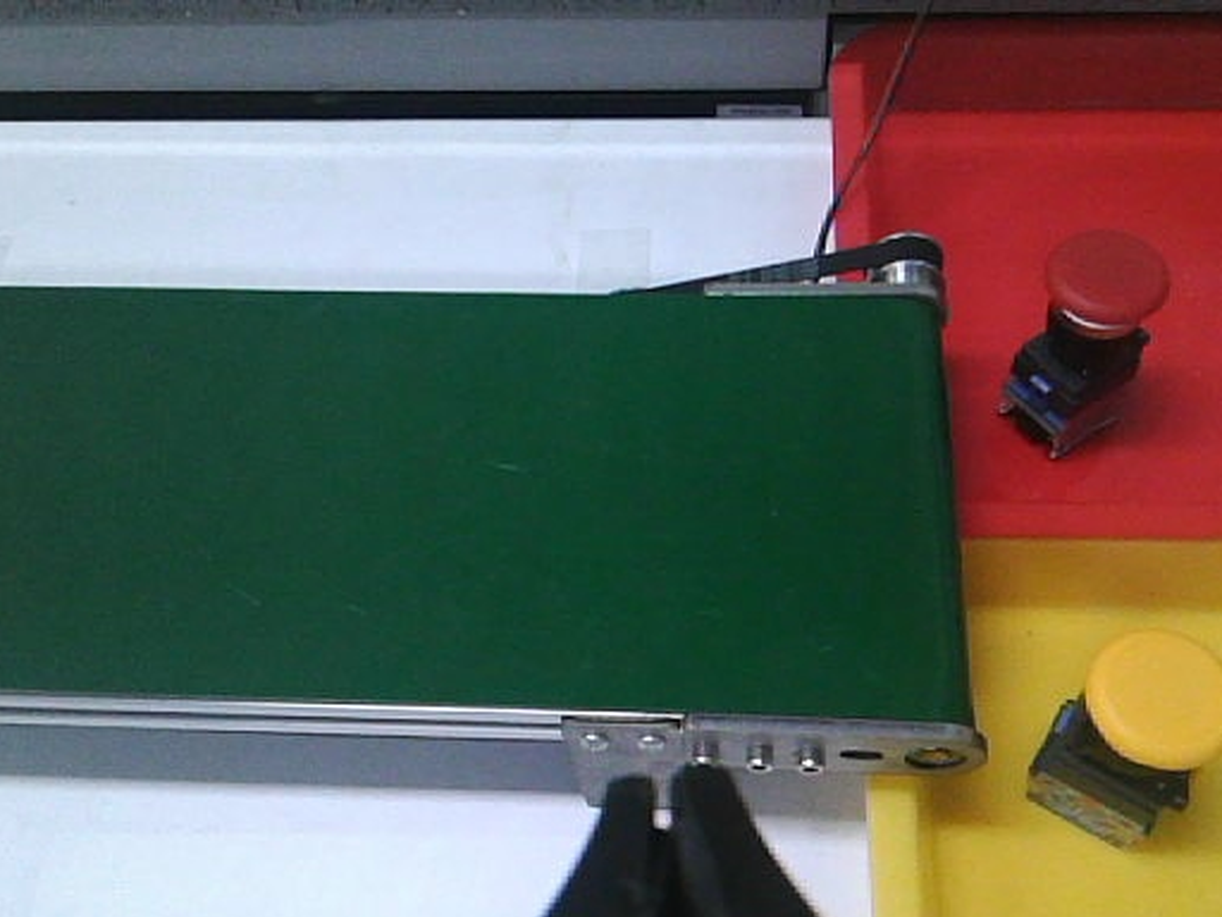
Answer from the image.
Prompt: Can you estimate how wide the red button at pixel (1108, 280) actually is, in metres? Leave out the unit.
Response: 0.037

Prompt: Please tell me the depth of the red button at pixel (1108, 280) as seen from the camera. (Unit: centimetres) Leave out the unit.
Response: 37.1

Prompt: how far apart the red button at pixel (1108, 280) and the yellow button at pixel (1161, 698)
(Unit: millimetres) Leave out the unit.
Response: 141

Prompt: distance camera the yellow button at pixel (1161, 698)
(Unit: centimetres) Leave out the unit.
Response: 30.2

